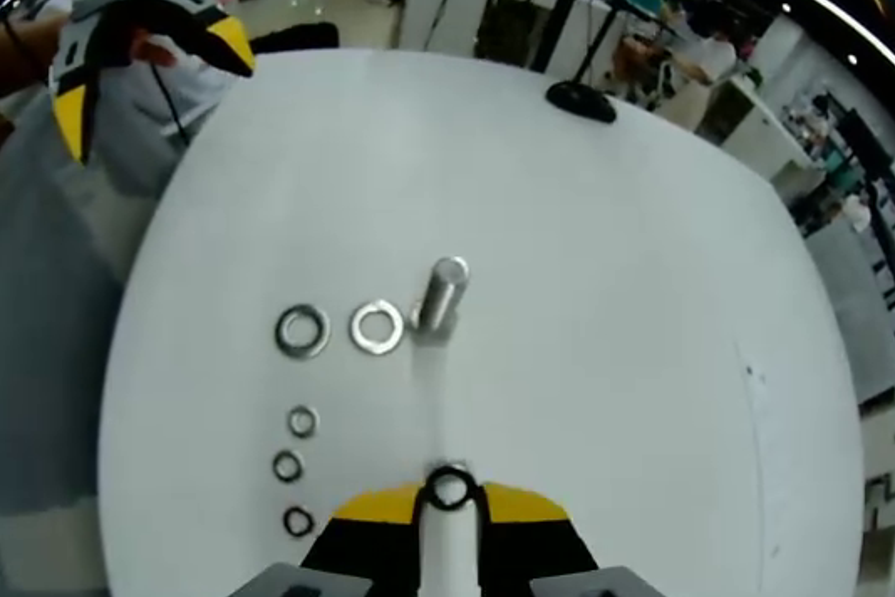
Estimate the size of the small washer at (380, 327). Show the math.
Actual size ≈ 3.3 cm
Endpoints: (351, 327), (403, 327)
Size in pixels = 403 - 351 = 52 px
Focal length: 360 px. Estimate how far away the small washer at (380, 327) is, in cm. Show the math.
Depth = focal length × actual size / size in pixels = 360 × 3.3 / 52 = 22.8 cm
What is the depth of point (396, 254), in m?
0.248
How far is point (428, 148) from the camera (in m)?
0.303
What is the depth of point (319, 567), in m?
0.060
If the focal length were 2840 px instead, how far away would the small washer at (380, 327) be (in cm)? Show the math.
Depth = focal length × actual size / size in pixels = 2840 × 3.3 / 52 = 180.2 cm
